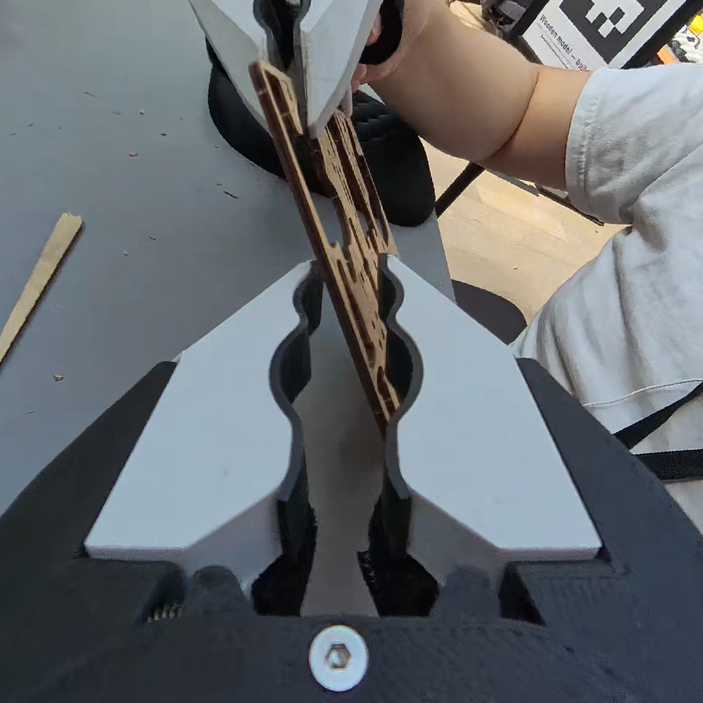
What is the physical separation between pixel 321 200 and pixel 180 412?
264 millimetres

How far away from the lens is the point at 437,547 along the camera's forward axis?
72 mm

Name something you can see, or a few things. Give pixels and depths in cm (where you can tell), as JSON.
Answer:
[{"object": "thin laser-cut wooden sheet", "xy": [332, 221]}, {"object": "grey table", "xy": [47, 20], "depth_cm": 27.0}, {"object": "wooden stick", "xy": [20, 318], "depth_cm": 19.4}]

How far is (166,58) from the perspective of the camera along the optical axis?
31.2 centimetres

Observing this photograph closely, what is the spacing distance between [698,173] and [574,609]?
0.402m

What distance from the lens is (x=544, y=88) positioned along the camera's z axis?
40.9 centimetres

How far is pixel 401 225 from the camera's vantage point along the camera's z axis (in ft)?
1.227

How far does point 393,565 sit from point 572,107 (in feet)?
1.238

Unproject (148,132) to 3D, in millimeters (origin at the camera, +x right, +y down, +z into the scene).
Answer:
(-116, -126, 276)

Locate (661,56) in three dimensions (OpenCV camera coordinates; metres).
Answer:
(1.131, -1.084, 1.739)

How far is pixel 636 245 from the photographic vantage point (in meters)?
0.391

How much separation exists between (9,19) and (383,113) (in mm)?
257

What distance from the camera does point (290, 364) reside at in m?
0.101

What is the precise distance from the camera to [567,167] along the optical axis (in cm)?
41.3

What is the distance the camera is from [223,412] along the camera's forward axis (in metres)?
0.085
